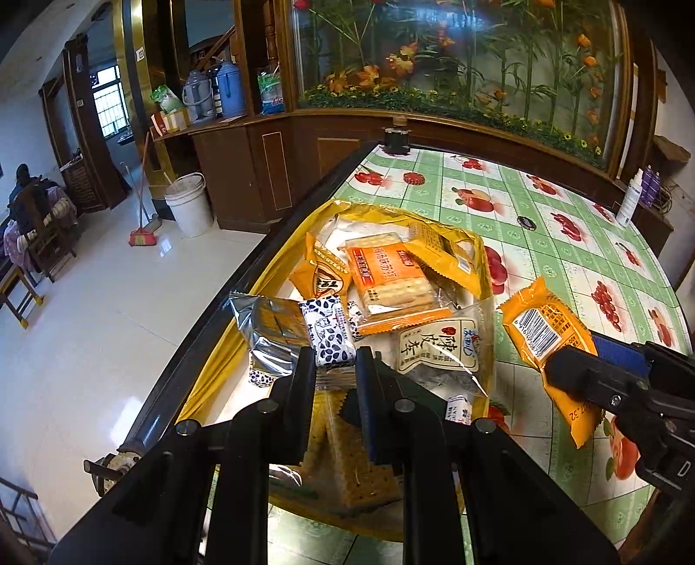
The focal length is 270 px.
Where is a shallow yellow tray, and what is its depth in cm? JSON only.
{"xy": [263, 280], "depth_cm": 21.8}
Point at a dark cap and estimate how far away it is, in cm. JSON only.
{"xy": [527, 222], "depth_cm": 34.9}
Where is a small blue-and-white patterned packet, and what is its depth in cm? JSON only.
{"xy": [329, 335], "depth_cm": 12.1}
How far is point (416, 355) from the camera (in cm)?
17.6
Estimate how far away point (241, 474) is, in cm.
4.9
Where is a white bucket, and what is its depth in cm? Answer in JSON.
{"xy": [189, 204], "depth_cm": 153.9}
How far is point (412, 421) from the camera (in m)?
0.068
